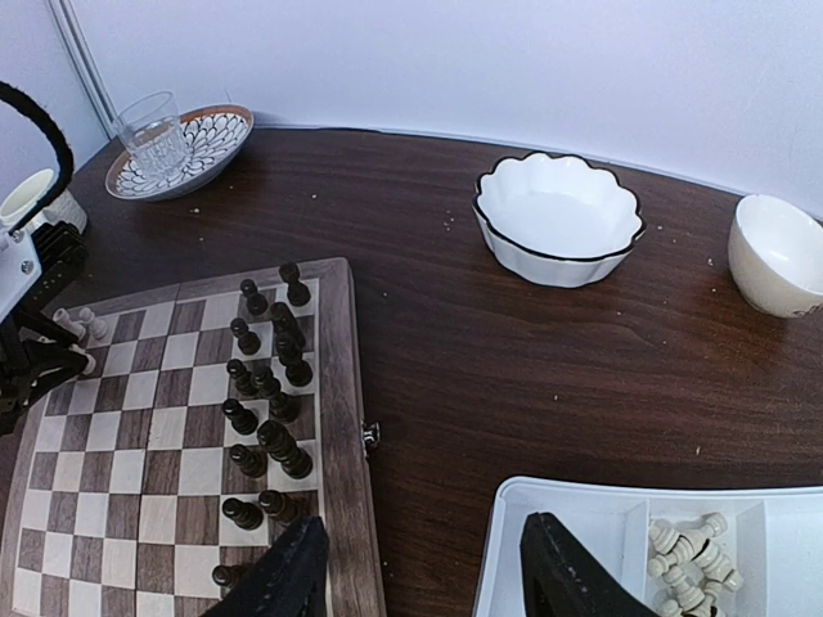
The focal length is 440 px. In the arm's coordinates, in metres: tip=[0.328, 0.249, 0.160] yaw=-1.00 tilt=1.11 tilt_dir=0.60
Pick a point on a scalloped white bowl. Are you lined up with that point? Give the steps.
Scalloped white bowl: at (558, 221)
Where the gripper would land if it went straight down: (447, 580)
Offset right in the image ≈ 0.113 m
Offset up in the image ≈ 0.274 m
Image right, in the arm's axes = (cos(yaw), sin(yaw)) = (cos(-1.00), sin(-1.00)) = (0.540, -0.841)
Image up, in the arm's axes = (-sin(yaw), cos(yaw)) = (0.841, 0.540)
Move = offset right × image right + offset up × image up = 0.113 × (0.540, -0.841) + 0.274 × (0.841, 0.540) = (0.291, 0.053) m
Target = tip + move = (0.328, 0.249) + (0.291, 0.053) = (0.619, 0.302) m
Length of the move = √(0.291² + 0.053²) = 0.296 m
Lined up (within 0.02 m)? 0.296 ≥ 0.02, so no
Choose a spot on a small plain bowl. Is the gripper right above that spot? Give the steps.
Small plain bowl: at (776, 241)
Where the gripper would land if it went straight down: (447, 580)
Offset right in the image ≈ 0.322 m
Offset up in the image ≈ 0.221 m
Image right, in the arm's axes = (cos(yaw), sin(yaw)) = (cos(-1.00), sin(-1.00)) = (0.540, -0.841)
Image up, in the arm's axes = (-sin(yaw), cos(yaw)) = (0.841, 0.540)
Move = offset right × image right + offset up × image up = 0.322 × (0.540, -0.841) + 0.221 × (0.841, 0.540) = (0.360, -0.151) m
Target = tip + move = (0.328, 0.249) + (0.360, -0.151) = (0.688, 0.098) m
Length of the move = √(0.360² + (-0.151)²) = 0.390 m
Lined up (within 0.02 m)? 0.390 ≥ 0.02, so no
